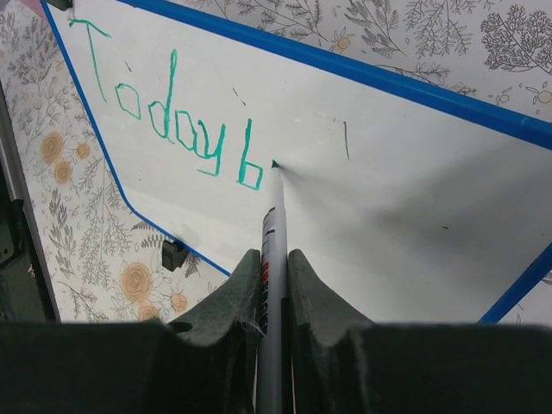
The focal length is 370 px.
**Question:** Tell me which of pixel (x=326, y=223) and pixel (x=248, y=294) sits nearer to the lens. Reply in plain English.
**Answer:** The closer one is pixel (x=248, y=294).

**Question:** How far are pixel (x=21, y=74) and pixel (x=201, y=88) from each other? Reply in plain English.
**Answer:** About 455 mm.

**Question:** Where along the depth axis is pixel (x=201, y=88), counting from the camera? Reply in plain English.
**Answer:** The camera is 189 mm from pixel (x=201, y=88).

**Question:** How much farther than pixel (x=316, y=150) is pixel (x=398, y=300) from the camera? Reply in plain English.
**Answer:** 36 mm behind.

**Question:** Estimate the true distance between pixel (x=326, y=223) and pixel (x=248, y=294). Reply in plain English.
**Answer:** ~112 mm

